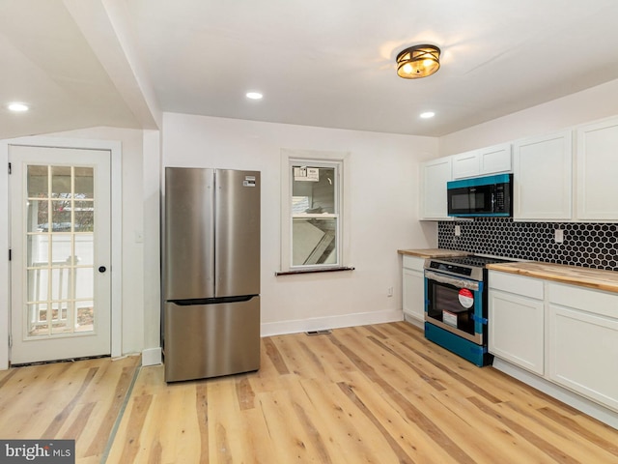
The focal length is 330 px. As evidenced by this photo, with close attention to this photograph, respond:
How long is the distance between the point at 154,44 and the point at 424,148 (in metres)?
3.45

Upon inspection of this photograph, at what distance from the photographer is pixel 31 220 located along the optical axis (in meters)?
3.01

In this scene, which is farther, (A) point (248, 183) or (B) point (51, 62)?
(A) point (248, 183)

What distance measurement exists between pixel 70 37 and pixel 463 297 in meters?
3.45

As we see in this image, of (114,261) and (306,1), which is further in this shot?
(114,261)

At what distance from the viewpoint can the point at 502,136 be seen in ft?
11.6

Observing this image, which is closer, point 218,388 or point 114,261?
point 218,388

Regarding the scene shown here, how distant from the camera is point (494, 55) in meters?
2.23

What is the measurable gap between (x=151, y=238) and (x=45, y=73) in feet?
4.75

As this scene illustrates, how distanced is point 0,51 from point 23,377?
2577mm

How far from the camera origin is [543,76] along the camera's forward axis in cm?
256

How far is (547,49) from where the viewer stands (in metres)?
2.16

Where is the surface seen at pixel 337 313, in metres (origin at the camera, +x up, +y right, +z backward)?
(-1.01, 0.35, -4.09)

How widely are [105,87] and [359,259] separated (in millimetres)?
3084

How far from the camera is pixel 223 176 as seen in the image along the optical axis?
2.76m

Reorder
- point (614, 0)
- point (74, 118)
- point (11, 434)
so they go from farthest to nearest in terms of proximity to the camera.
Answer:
point (74, 118), point (11, 434), point (614, 0)

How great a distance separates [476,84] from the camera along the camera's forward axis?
271 cm

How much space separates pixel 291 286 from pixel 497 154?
257 cm

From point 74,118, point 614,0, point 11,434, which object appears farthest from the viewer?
point 74,118

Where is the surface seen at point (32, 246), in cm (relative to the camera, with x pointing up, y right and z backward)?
(-13, -253, -302)

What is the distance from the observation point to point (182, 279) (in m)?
2.70

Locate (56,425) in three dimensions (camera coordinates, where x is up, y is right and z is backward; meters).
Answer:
(-1.27, -1.66, -2.18)

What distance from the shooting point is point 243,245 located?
2832 mm
